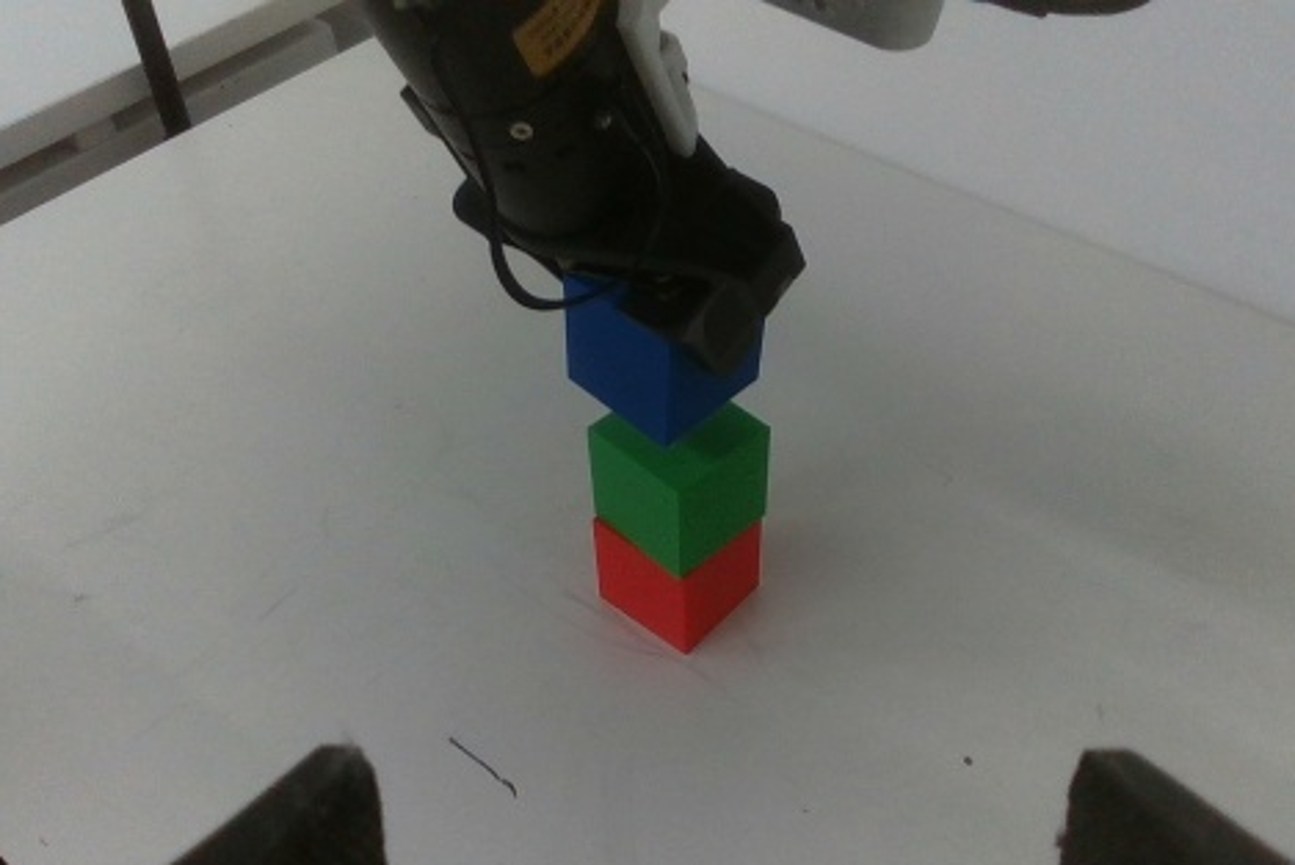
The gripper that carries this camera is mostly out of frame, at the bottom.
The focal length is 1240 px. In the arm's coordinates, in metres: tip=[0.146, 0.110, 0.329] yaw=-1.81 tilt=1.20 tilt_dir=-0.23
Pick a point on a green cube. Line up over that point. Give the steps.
Green cube: at (680, 493)
Going straight down, the gripper lands: below the picture
Error right in the picture ≈ -0.001 m
Error up in the picture ≈ 0.271 m
Picture right, in the arm's axes = (cos(yaw), sin(yaw)) = (cos(-1.81), sin(-1.81)) = (-0.237, -0.972)
Picture up, in the arm's axes = (-sin(yaw), cos(yaw)) = (0.972, -0.237)
Move = error right · picture right + error up · picture up = -0.001 · (-0.237, -0.972) + 0.271 · (0.972, -0.237) = (0.264, -0.063) m
Target = tip + move = (0.146, 0.110) + (0.264, -0.063) = (0.410, 0.047) m
Distance to move = √(0.264² + (-0.063)²) = 0.271 m
Lined up already (within 0.02 m)? 0.271 ≥ 0.02, so no
